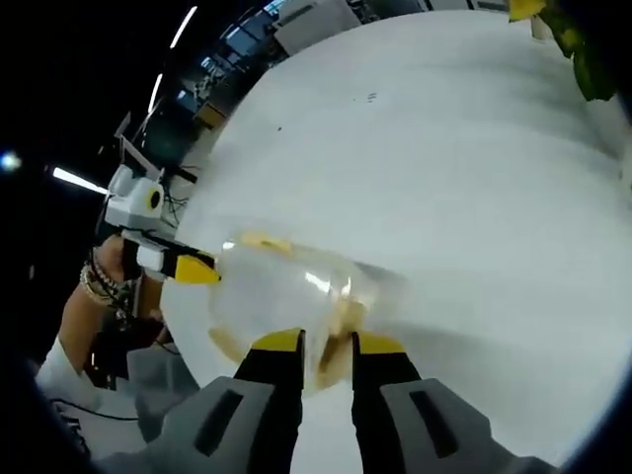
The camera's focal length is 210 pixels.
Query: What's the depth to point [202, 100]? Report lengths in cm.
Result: 355.0
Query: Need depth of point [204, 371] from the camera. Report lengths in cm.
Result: 30.3
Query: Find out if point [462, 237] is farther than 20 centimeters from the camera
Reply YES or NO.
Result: NO
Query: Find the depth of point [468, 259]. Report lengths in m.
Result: 0.143
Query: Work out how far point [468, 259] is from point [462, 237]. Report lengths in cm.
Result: 2.0
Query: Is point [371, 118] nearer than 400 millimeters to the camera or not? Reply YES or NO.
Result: YES
